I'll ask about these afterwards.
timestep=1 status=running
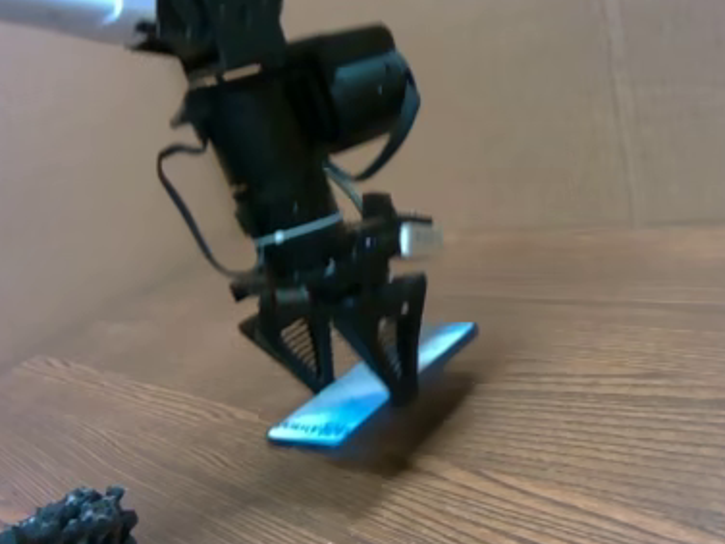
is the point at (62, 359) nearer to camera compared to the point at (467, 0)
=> nope
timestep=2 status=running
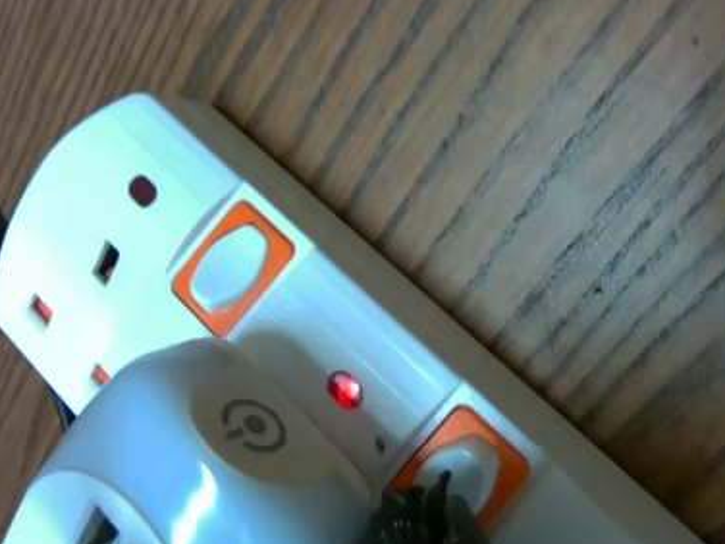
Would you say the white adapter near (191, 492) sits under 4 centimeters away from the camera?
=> nope
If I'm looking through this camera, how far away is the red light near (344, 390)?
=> 10.6 centimeters
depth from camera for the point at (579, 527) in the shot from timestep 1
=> 31.2 centimeters
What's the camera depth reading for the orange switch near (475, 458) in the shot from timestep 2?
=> 9.6 centimeters
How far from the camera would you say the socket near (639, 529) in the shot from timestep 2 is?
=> 9.0 centimeters
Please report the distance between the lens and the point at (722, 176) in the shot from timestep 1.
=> 55.8 centimeters
